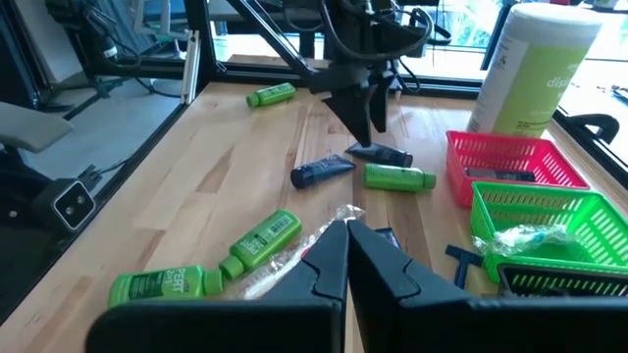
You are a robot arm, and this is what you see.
the green bottle @ (x=269, y=236) width, estimated: 3.3 centimetres
est. length of the green bottle @ (x=269, y=236): 9.6 centimetres
camera depth of the cap @ (x=212, y=278): 30.2 centimetres
